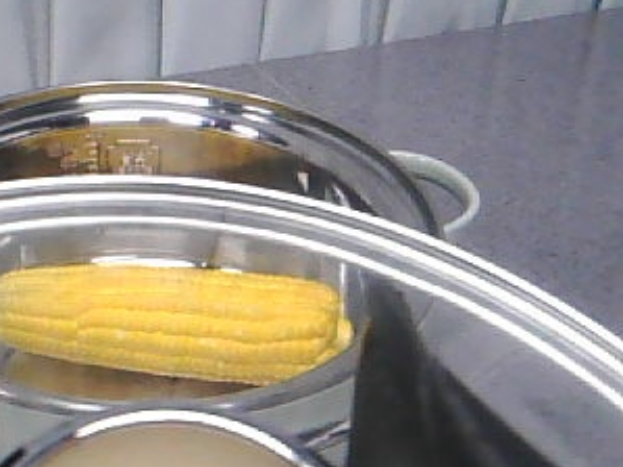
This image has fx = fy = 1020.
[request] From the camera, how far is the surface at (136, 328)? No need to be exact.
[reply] The surface at (136, 328) sits about 43 cm away.
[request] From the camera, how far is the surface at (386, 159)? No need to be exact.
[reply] The surface at (386, 159) sits about 45 cm away.
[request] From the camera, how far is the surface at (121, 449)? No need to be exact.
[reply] The surface at (121, 449) sits about 10 cm away.
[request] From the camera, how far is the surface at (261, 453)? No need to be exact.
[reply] The surface at (261, 453) sits about 10 cm away.
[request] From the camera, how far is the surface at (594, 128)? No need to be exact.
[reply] The surface at (594, 128) sits about 82 cm away.
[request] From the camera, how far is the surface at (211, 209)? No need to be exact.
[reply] The surface at (211, 209) sits about 20 cm away.
